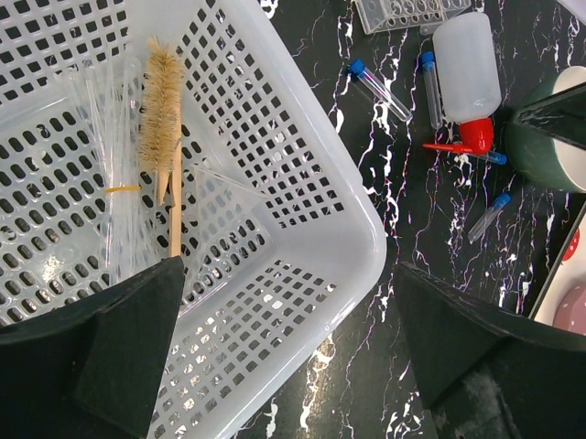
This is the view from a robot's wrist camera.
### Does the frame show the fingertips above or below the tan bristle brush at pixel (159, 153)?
The fingertips appear below the tan bristle brush at pixel (159, 153) in the frame.

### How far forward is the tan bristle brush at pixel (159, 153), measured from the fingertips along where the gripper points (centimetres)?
Something like 12.9 centimetres.

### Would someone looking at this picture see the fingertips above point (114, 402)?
Yes.

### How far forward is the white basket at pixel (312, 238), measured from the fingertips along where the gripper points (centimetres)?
Something like 9.3 centimetres.

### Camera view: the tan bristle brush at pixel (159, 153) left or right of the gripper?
For the tan bristle brush at pixel (159, 153), it's left.

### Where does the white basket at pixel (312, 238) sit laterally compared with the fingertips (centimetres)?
Approximately 1.6 centimetres right.

